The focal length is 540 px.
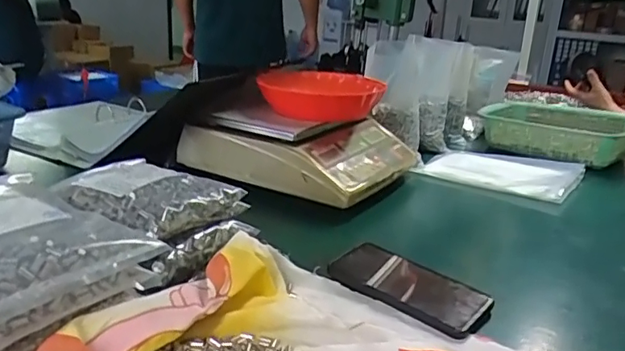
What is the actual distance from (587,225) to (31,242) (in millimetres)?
710

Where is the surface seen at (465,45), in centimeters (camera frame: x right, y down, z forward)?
(31.7, -27.0, 111.4)

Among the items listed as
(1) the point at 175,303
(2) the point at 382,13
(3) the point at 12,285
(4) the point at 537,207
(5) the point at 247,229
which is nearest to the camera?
(3) the point at 12,285

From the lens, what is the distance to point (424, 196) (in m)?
0.871

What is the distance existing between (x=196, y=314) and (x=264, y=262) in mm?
98

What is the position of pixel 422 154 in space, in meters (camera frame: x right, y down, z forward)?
(0.214, -0.040, 1.044)

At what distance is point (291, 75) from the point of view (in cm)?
95.5

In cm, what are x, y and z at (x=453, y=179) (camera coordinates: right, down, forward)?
(24.3, 0.6, 92.7)

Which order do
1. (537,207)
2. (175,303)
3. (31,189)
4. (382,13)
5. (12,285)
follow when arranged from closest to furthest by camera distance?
(12,285), (175,303), (31,189), (537,207), (382,13)

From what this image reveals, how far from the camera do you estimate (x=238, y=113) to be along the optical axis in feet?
2.742

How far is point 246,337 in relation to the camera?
0.477 meters

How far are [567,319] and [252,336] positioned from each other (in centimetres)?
31.1

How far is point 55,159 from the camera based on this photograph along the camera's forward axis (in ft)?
3.029

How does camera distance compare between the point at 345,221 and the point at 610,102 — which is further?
the point at 610,102

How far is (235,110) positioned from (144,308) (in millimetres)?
454

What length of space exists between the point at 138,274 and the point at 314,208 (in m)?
0.342

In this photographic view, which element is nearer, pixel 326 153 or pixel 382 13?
pixel 326 153

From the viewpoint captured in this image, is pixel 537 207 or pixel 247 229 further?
pixel 537 207

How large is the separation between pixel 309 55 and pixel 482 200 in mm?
1521

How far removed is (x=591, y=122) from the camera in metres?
1.080

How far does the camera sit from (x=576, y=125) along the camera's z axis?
109.6 centimetres

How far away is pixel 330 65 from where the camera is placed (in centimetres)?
174.9

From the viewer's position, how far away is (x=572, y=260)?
0.653 meters
